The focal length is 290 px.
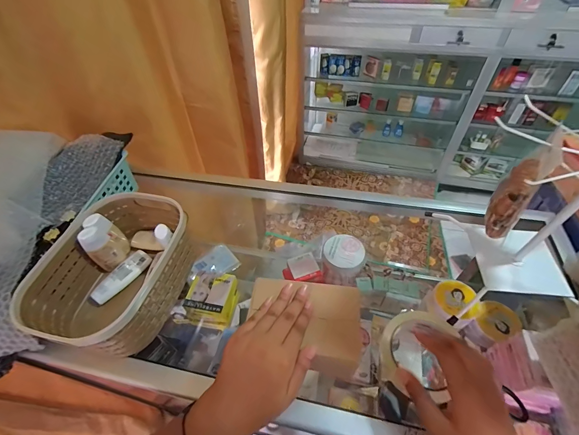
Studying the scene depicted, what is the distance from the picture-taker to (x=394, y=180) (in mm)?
1860

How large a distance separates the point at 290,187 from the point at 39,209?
42.3cm

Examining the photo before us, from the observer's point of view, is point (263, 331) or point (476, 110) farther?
point (476, 110)

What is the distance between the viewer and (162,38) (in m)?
0.636

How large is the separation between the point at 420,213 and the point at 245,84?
1342mm

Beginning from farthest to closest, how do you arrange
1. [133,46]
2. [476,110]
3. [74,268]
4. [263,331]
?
[476,110]
[133,46]
[74,268]
[263,331]

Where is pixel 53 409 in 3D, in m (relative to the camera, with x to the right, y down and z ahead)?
(-0.544, 0.441, 0.664)

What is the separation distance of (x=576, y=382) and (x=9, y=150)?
2.772 ft

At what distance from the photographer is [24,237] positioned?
0.402 metres

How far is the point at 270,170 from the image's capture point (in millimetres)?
1473

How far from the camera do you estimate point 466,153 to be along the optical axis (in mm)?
1752

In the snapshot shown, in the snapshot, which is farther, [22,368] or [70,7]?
[22,368]

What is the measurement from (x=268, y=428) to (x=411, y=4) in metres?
2.062

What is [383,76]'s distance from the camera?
1571 mm

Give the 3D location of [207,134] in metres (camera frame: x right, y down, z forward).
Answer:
(-0.249, -0.251, 0.859)

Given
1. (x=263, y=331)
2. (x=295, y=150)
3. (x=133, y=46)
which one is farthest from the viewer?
(x=295, y=150)

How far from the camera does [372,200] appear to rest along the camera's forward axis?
56.0cm

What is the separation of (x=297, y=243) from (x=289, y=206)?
0.820ft

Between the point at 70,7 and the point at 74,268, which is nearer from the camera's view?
the point at 74,268

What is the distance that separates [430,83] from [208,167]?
131.5 centimetres

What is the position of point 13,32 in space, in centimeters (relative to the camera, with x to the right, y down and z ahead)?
(-45.8, -30.8, 46.7)

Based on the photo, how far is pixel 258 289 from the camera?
35.6 cm

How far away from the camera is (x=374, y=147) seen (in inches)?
87.81
